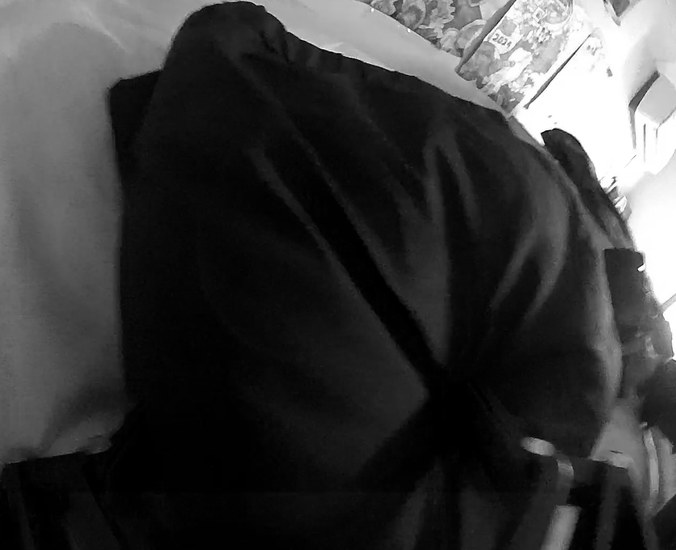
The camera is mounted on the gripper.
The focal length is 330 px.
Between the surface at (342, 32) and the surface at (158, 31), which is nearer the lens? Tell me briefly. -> The surface at (158, 31), it seems.
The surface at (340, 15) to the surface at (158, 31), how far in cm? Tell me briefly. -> 34.3cm or so.
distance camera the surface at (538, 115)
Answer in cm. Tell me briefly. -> I'd say 71.9cm.
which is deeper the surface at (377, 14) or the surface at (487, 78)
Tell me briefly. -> I think the surface at (487, 78).
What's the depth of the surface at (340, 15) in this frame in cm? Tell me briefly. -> Estimated at 36.6cm.
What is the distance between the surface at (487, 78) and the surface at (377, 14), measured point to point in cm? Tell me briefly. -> 32.4cm or so.
